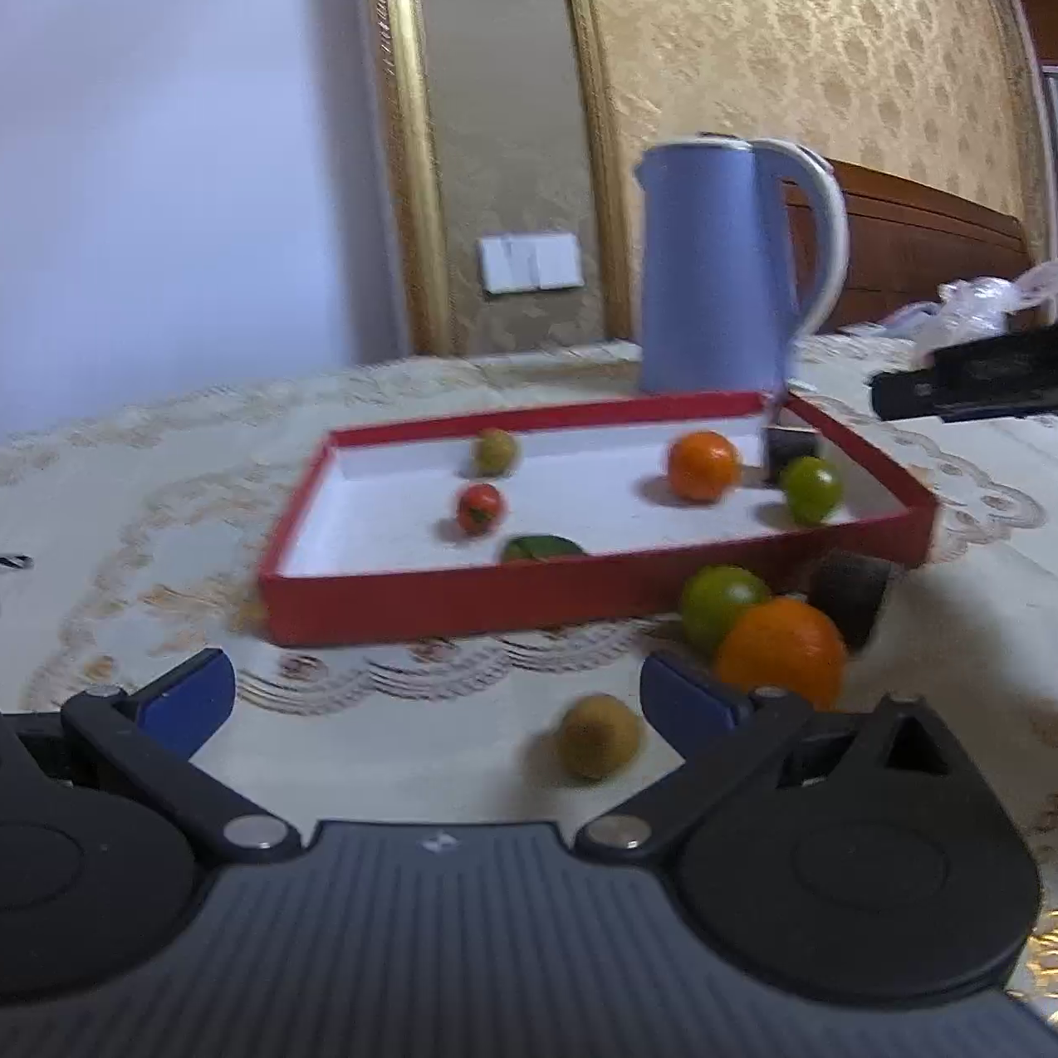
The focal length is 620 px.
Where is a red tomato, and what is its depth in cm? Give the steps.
Location: (480, 508)
Opposite edges: (480, 483), (480, 536)
Size in pixels = 536 - 483 = 53 px
Actual size ~ 2.7 cm
Distance = focal length * actual size / size in pixels = 620 * 2.7 / 53 = 31.6 cm
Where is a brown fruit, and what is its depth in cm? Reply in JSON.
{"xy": [598, 737], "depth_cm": 16.4}
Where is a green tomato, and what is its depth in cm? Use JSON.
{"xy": [810, 490], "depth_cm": 27.5}
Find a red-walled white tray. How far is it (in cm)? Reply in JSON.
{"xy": [457, 598], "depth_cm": 23.3}
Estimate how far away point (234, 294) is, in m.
0.940
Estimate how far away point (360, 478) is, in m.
0.403
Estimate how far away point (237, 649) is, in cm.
24.6
